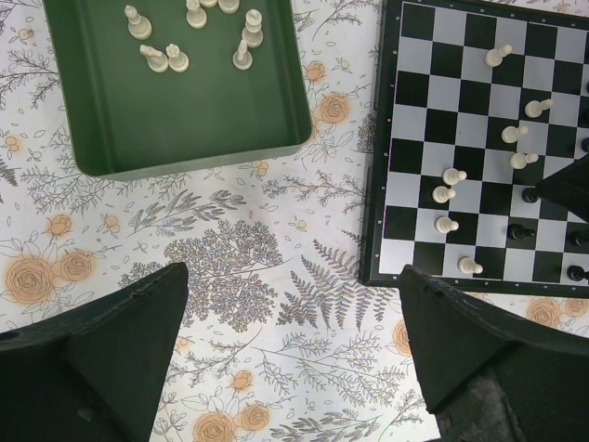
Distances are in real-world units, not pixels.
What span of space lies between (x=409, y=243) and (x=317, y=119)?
14.8cm

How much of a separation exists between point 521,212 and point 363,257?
0.17 meters

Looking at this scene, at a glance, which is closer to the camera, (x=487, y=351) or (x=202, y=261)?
(x=487, y=351)

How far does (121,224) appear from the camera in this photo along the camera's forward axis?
331 millimetres

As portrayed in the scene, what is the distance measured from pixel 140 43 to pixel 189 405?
340 millimetres

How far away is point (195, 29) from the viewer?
331 millimetres

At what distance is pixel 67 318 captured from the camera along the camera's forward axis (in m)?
0.09

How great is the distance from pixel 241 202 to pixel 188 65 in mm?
134

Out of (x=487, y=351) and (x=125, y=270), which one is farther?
(x=125, y=270)

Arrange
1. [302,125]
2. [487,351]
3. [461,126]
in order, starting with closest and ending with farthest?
[487,351] < [302,125] < [461,126]

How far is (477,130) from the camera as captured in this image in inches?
13.70

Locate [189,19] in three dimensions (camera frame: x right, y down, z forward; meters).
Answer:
(-0.095, -0.182, 0.325)

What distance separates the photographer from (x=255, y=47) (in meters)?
0.34

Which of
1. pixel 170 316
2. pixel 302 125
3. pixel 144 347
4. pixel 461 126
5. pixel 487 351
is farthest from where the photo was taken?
pixel 461 126

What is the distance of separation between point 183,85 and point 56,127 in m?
0.12

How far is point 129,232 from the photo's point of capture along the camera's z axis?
13.07 inches

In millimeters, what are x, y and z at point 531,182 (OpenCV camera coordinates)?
(236, -38, 356)

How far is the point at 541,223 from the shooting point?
0.36 m

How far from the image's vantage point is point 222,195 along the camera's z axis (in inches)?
13.39

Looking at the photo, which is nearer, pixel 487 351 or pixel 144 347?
pixel 487 351

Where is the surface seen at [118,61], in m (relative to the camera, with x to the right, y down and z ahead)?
(-0.159, -0.144, 0.325)

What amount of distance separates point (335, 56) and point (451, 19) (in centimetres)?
11.5

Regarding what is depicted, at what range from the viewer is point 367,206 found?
0.34 metres
